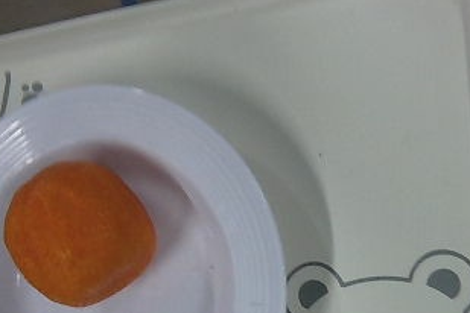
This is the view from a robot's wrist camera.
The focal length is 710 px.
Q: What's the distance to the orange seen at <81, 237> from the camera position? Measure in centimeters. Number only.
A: 35.4
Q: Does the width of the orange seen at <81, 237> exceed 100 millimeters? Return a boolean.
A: False
